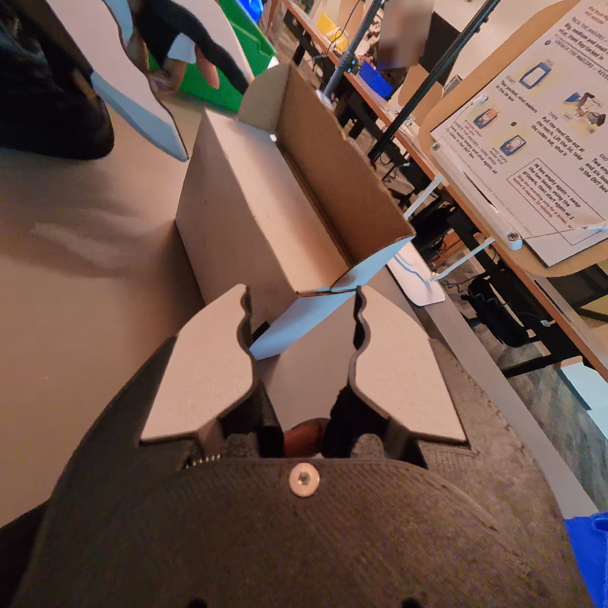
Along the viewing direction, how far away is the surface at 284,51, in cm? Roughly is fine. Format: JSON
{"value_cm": 371}
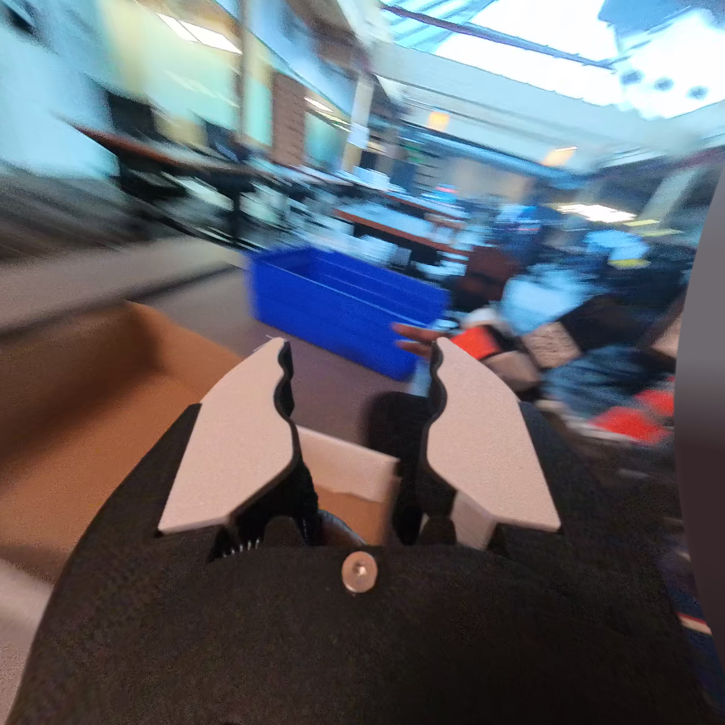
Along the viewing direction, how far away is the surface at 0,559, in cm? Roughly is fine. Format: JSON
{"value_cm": 18}
